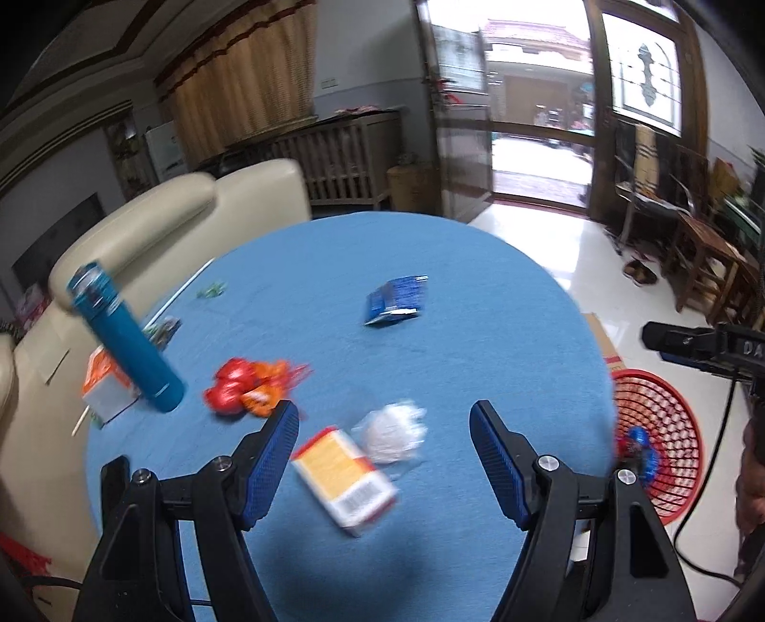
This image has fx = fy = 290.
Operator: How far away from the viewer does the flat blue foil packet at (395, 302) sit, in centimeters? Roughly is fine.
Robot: 39
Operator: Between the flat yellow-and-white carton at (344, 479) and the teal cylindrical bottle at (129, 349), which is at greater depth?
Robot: teal cylindrical bottle
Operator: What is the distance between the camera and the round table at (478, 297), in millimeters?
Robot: 412
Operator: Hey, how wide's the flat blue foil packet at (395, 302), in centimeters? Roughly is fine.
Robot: 8
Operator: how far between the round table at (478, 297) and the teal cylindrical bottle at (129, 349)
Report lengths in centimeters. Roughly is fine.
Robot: 48
